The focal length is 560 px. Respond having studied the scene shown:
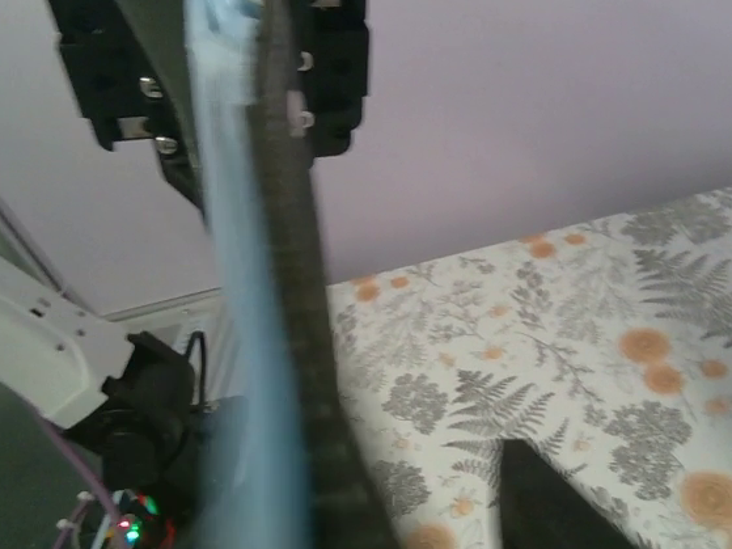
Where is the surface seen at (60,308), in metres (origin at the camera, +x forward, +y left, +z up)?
(0.389, 0.205, -0.023)

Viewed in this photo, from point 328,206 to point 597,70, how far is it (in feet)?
1.098

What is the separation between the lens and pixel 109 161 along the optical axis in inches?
25.72

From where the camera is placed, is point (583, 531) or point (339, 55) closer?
point (583, 531)

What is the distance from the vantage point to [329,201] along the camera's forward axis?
2.211ft

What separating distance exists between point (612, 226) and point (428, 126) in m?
0.233

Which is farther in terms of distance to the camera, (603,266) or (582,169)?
(582,169)

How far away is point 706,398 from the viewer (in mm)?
414

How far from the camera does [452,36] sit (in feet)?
1.835

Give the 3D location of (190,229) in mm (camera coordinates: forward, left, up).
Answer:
(706, 215, 55)

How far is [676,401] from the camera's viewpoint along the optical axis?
1.381 feet

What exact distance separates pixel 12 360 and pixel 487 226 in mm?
505

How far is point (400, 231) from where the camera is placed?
2.276 ft

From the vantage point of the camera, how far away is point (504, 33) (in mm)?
556

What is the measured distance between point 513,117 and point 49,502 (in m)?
0.603

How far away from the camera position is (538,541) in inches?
2.66

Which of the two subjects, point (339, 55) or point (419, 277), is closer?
point (339, 55)
